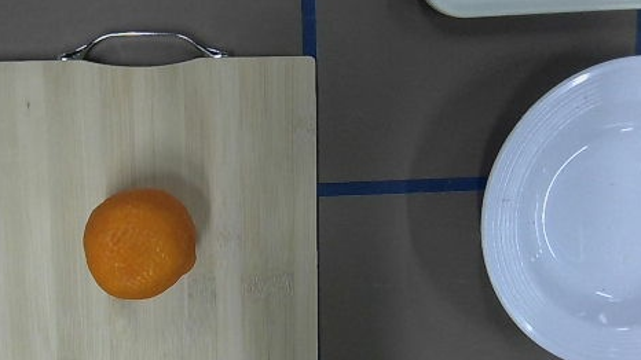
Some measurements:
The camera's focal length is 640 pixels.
> For a grab at the centre of this view, which way would the grab be too far relative to the orange near <138, 241>, left or right?
Right
> If the photo were rotated a quarter turn counterclockwise, would the round plate near <575, 208> end up nearer the top or bottom?
Top
> Suppose the arm on whichever side of the frame is closer handles the round plate near <575, 208>. Is that the right-side arm?
Yes
